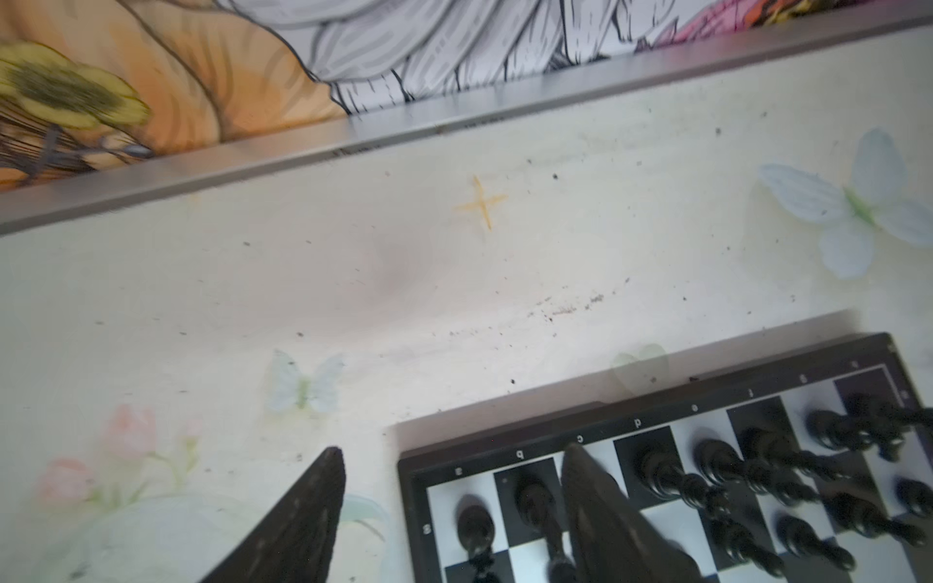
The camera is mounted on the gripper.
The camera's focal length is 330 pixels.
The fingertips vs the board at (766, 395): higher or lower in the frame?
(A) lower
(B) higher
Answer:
(A)
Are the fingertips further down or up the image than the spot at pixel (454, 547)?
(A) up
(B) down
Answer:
(A)
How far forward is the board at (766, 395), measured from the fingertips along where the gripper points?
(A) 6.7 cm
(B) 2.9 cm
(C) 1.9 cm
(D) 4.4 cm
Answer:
(A)
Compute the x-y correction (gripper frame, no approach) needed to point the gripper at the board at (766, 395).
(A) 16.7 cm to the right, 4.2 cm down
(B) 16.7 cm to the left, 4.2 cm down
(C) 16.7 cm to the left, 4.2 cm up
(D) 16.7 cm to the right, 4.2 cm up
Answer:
(A)
